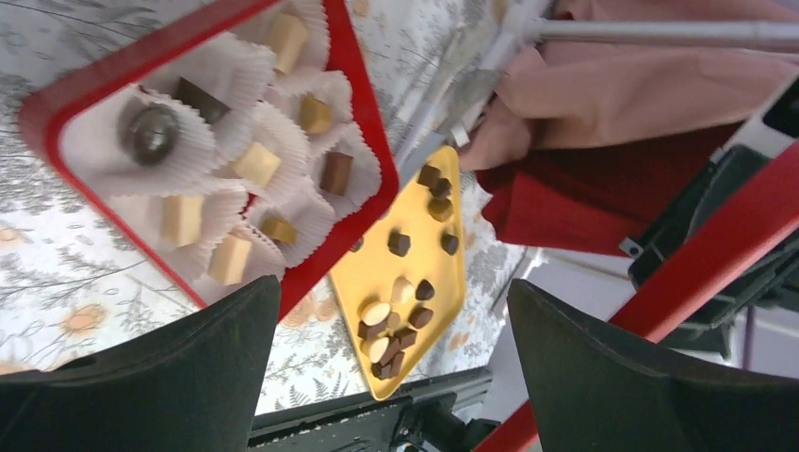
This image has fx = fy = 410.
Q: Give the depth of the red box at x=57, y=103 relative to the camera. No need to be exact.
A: I'd say 0.18 metres.
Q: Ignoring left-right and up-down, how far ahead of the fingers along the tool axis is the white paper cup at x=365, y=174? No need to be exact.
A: Something like 0.19 metres.
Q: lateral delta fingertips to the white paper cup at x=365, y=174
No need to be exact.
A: About 0.03 metres to the left.
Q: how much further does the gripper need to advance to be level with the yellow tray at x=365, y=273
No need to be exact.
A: Around 0.17 metres to go.
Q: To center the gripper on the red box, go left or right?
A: Left!
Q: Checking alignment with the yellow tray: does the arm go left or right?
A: left
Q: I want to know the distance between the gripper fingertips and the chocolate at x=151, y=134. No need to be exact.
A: Approximately 0.17 metres.
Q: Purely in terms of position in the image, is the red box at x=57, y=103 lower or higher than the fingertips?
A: In the image, the red box at x=57, y=103 appears higher than the fingertips.
